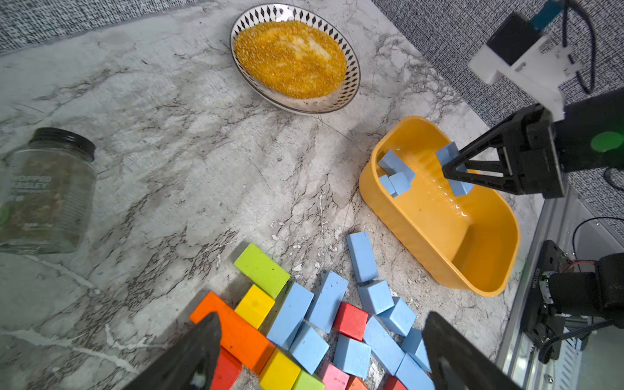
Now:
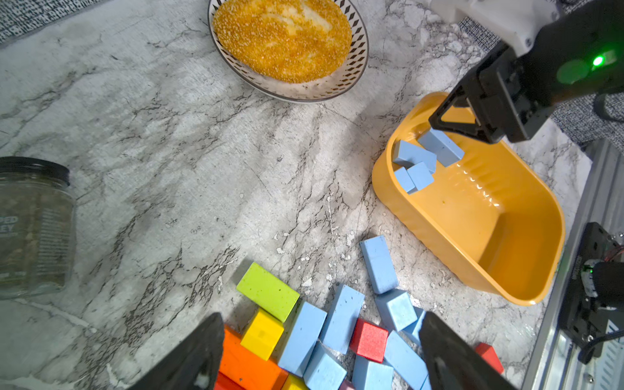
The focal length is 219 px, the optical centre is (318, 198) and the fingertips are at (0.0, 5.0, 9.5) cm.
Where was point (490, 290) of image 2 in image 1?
[461, 286]
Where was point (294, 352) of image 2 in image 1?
[282, 327]
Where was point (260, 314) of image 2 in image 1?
[254, 286]
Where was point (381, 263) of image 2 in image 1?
[364, 255]
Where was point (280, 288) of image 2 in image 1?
[274, 267]
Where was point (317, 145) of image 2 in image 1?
[313, 151]
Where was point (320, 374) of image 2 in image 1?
[306, 345]
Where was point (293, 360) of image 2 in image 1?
[281, 335]
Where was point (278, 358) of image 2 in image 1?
[267, 331]
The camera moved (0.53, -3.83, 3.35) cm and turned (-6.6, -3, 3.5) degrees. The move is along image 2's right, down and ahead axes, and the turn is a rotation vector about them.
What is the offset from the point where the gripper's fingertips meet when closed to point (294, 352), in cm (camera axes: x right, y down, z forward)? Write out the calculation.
Match in image 1: (282, 327)
Lens distortion: small
Without the rotation = (282, 327) rotated by (6.6, 3, -3.5) degrees = (302, 296)
Shift in y = 296 - 352 = -56 px
Pixels from centre = 296 - 198 = 98 px
Depth = (focal length * move down - pixels from centre * move ahead) / shift = (219 * (-3.83) - 98 * 3.35) / (-56) = (-838.77 - 328.3) / (-56) = -1167.07 / (-56) = 20.8 cm
Right of the camera ≈ -2.3 cm
Down from the camera ≈ 13.7 cm
From the fingertips = (right, down, depth) - fingertips = (-2.3, 13.7, 20.8) - (0.0, 5.0, 9.5) = (-2.3, 8.7, 11.3) cm
Between the fingers? no
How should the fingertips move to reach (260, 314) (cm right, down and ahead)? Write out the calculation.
Match in image 1: (254, 286)
Lens distortion: small
Without the rotation = (254, 286) rotated by (6.6, 3, -3.5) degrees = (273, 260)
Shift in y = 260 - 314 = -54 px
Pixels from centre = 260 - 198 = 62 px
Depth = (focal length * move down - pixels from centre * move ahead) / shift = (219 * (-3.83) - 62 * 3.35) / (-54) = (-838.77 - 207.7) / (-54) = -1046.47 / (-54) = 19.4 cm
Right of the camera ≈ -5.2 cm
Down from the camera ≈ 9.6 cm
From the fingertips = (right, down, depth) - fingertips = (-5.2, 9.6, 19.4) - (0.0, 5.0, 9.5) = (-5.2, 4.6, 9.9) cm
Between the fingers? no
